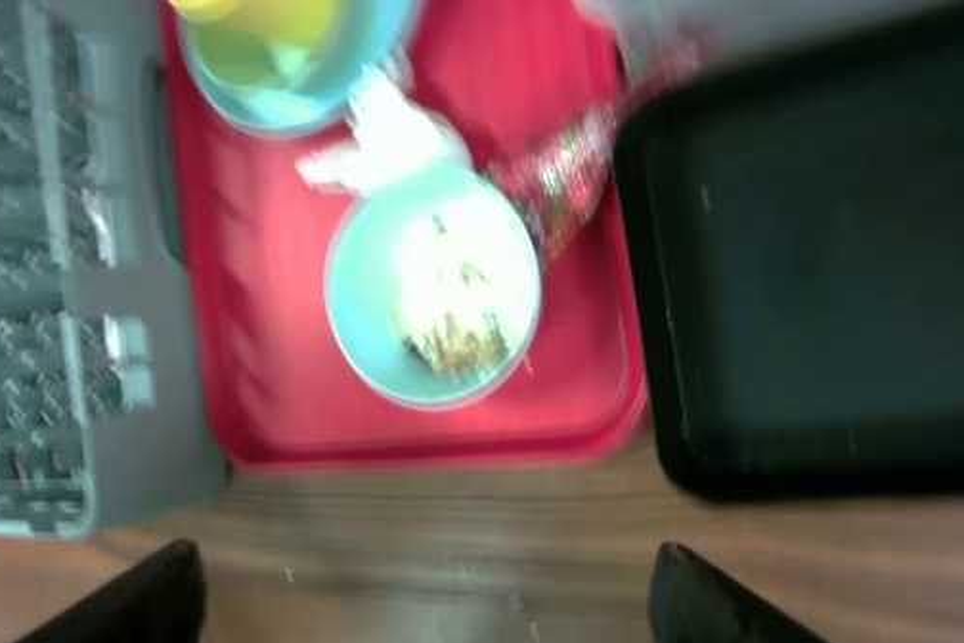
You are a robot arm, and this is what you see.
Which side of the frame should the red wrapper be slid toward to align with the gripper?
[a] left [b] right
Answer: a
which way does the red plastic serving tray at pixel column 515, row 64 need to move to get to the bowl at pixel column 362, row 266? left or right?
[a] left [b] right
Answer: a
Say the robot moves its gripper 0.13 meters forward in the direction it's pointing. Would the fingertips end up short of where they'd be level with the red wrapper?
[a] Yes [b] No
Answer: a
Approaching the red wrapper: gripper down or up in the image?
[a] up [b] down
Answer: a
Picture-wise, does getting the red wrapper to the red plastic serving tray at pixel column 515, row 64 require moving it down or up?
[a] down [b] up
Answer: b
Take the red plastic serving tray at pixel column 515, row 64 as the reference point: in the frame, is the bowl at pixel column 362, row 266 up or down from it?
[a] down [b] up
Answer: a
